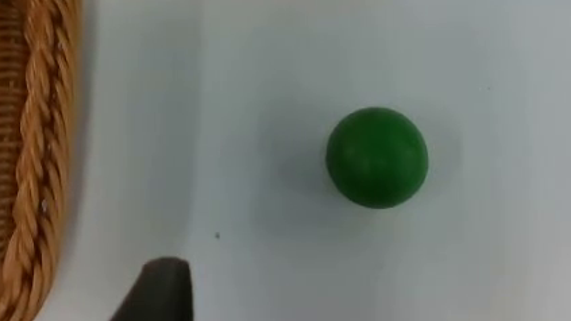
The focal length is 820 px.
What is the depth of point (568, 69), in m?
0.402
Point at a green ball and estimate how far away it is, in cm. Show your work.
Position in the image: (375, 147)
Edges: (325, 158), (427, 158)
Size in the image = 427 − 325 = 102 px
Real size ≈ 4.3 cm
Distance = focal length × real size / size in the image = 820 × 4.3 / 102 = 34.6 cm
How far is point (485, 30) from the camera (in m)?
0.408
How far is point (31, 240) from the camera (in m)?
0.308
